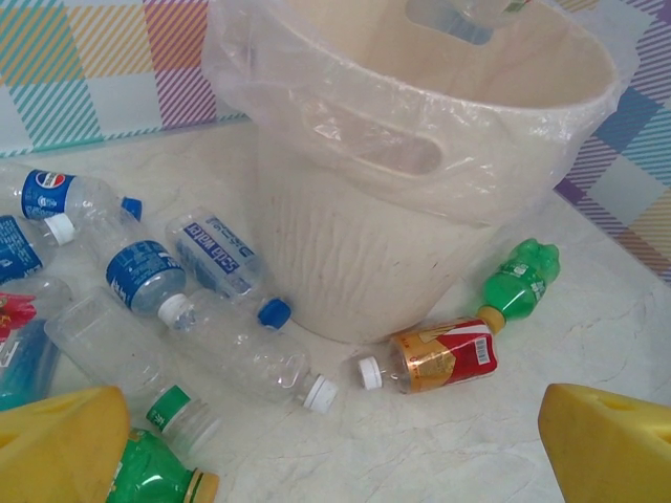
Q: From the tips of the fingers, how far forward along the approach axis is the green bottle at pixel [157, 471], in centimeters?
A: 13.1 centimeters
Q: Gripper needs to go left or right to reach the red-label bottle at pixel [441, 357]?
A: right
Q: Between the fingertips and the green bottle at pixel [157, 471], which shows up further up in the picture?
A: the fingertips
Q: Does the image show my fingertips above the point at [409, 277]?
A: no
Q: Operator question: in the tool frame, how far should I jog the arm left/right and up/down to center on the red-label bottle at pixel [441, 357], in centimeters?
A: right by 10.6 centimeters, down by 18.8 centimeters
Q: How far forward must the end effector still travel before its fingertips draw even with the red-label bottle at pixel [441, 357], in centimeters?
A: 23.9 centimeters
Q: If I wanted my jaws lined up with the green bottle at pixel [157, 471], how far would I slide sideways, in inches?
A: left by 5.0 inches
